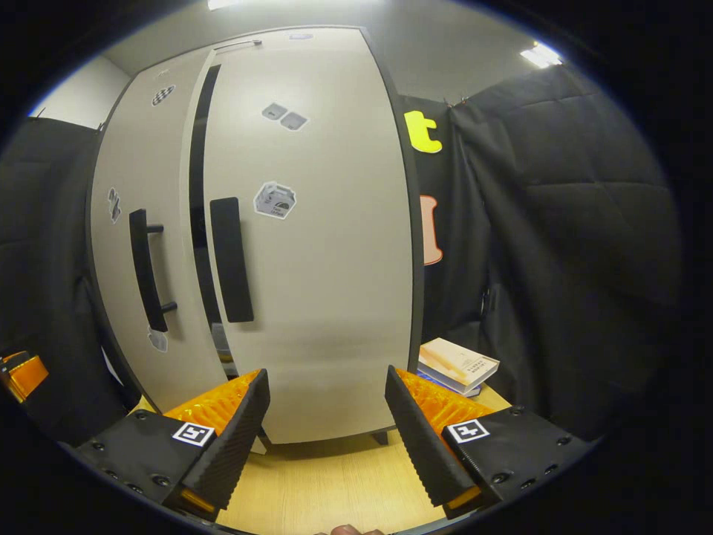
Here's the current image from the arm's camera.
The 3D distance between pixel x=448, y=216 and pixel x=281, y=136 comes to 0.839 metres.
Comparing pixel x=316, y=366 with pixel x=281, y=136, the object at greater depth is pixel x=316, y=366.
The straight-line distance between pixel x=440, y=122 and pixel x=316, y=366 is 1.186 metres.
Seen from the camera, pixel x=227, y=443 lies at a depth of 0.054 metres.
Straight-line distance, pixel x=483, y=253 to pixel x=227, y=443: 1.062 metres.
